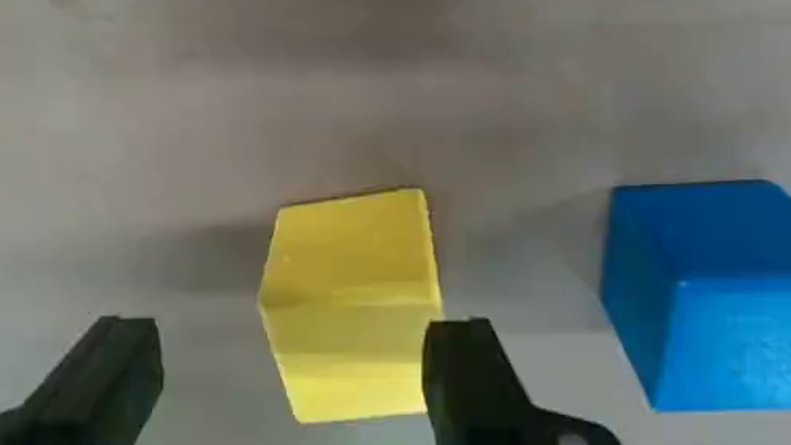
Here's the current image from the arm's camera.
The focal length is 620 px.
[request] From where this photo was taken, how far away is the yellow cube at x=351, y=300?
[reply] 0.162 m
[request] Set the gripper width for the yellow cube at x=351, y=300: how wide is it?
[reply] 0.048 m
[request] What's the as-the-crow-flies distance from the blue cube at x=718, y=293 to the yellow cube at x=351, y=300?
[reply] 0.094 m
